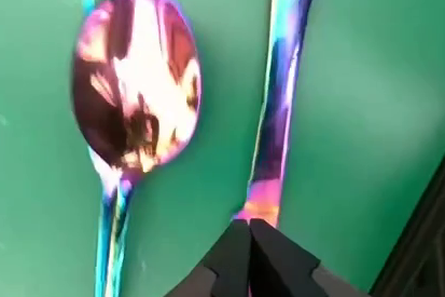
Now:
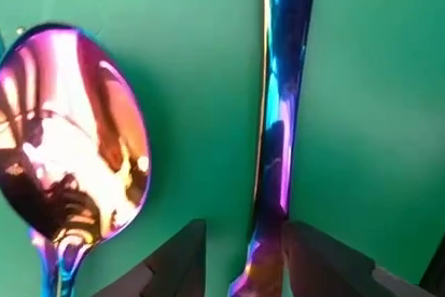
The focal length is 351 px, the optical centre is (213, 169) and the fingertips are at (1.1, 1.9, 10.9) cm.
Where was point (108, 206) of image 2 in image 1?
[168, 126]
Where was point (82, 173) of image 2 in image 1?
[150, 94]
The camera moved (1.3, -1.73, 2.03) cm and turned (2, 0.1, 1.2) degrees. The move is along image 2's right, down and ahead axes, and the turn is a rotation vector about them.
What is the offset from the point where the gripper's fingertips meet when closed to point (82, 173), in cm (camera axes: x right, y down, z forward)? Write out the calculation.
Match in image 1: (150, 94)
Lens distortion: small
Without the rotation = (150, 94) rotated by (-2, -0.1, -1.2) degrees = (148, 108)
Shift in x = 148 - 82 = 66 px
Pixels from centre = 148 - 213 = -65 px
Depth = (focal length · move right - pixels from centre · move ahead) / shift = (351 · 1.3 - (-65) · 2.03) / 66 = (456.3 - (-131.95)) / 66 = 588.25 / 66 = 8.9 cm
Right of the camera = (x - centre x) · depth / focal length = (82 - 213) · 8.9 / 351 = -3.3 cm
Down from the camera = (y - centre y) · depth / focal length = (173 - 169) · 8.9 / 351 = 0.1 cm
From the fingertips = (right, down, depth) - fingertips = (-3.3, 0.1, 8.9) - (1.1, 1.9, 10.9) = (-4.4, -1.8, -2.0) cm
Is that point where the fingertips would close? no
